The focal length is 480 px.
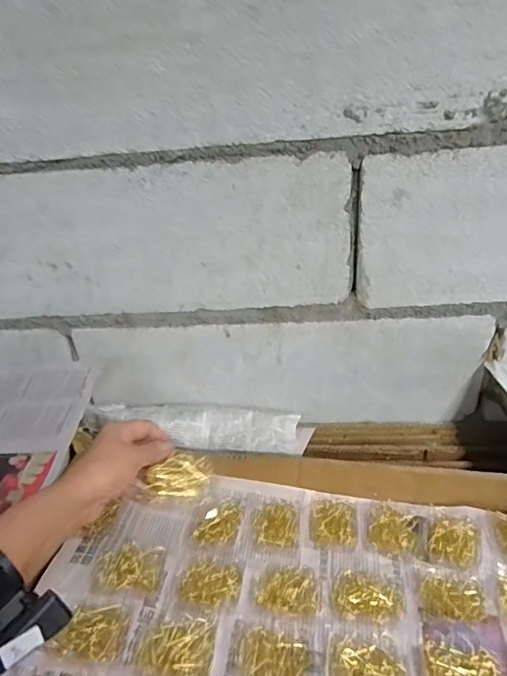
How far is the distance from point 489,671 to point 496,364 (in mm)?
387

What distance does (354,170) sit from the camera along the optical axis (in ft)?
1.807

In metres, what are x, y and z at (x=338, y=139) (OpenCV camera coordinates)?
(0.095, -0.221, 0.532)

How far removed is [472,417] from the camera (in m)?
0.747

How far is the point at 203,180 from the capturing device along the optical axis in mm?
561

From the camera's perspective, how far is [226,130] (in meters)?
0.532

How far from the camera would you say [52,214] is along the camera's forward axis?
58.9cm

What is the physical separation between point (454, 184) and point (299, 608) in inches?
19.28

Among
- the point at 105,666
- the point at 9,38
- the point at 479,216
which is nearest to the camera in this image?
the point at 105,666

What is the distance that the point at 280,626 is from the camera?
0.467 meters

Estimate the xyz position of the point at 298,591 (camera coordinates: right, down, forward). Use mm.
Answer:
(46, 259, 488)

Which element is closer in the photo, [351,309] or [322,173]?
[322,173]

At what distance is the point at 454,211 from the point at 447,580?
0.409 m

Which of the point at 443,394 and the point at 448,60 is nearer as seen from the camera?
the point at 448,60

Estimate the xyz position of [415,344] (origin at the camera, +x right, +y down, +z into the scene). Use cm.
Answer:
(22.7, 0.9, 67.1)

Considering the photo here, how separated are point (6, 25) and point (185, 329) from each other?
15.37 inches

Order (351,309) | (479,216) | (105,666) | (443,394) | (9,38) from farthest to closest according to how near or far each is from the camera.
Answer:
(443,394) → (351,309) → (479,216) → (9,38) → (105,666)

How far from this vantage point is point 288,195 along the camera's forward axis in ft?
1.869

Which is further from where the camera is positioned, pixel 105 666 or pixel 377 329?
pixel 377 329

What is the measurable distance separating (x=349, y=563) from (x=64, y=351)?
0.477m

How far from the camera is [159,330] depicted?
678 mm

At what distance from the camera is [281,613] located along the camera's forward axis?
1.558 feet

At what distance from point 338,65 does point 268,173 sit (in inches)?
5.15
